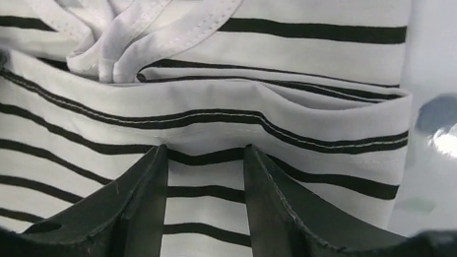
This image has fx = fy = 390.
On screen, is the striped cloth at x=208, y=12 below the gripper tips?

no

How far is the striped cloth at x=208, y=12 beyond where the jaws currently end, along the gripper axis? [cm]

3.1 cm

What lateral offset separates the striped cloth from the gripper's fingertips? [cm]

right: 0.1 cm

